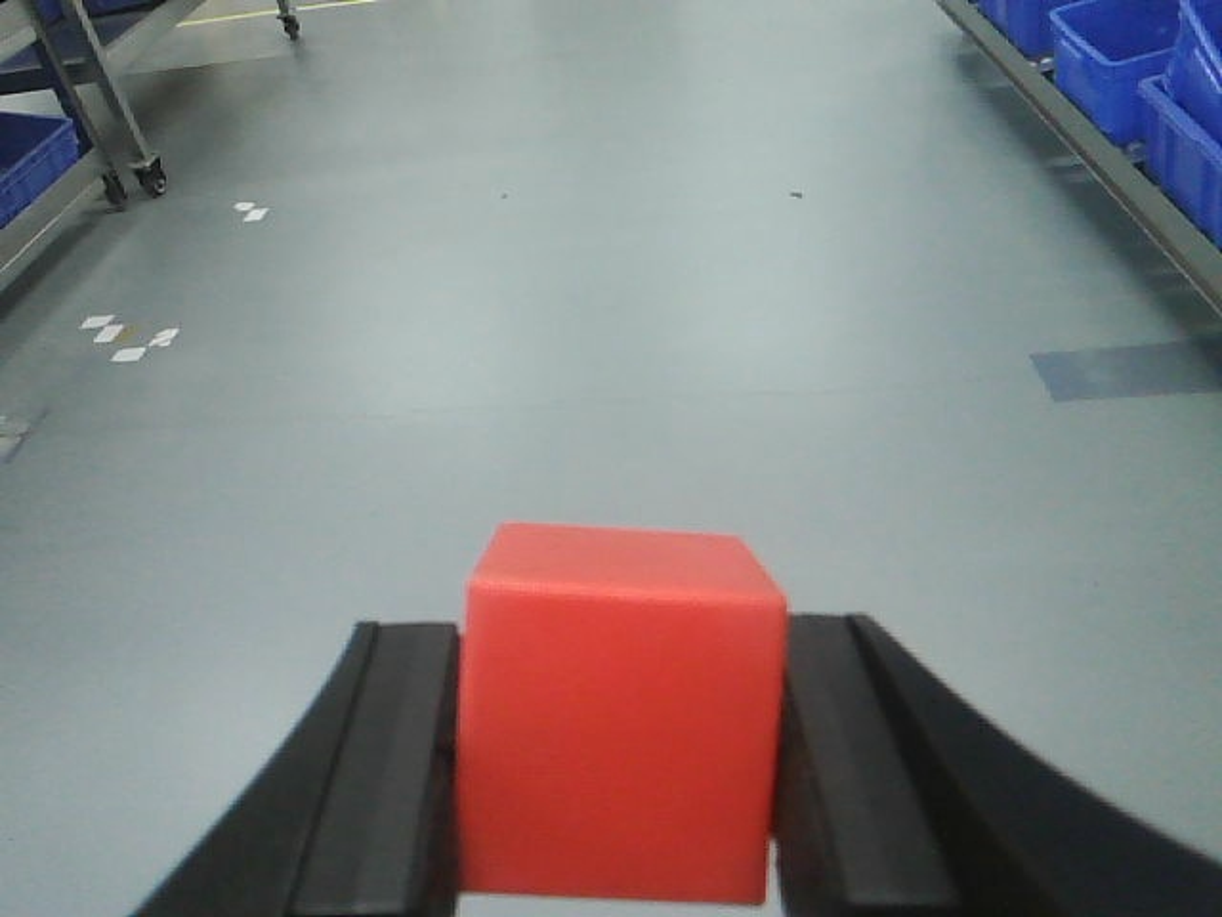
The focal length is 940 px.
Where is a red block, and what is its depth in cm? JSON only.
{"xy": [625, 650], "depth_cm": 11.7}
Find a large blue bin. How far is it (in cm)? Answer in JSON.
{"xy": [1180, 151], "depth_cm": 150.2}
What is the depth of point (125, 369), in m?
2.011
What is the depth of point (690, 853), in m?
0.122
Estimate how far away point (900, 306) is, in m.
1.791
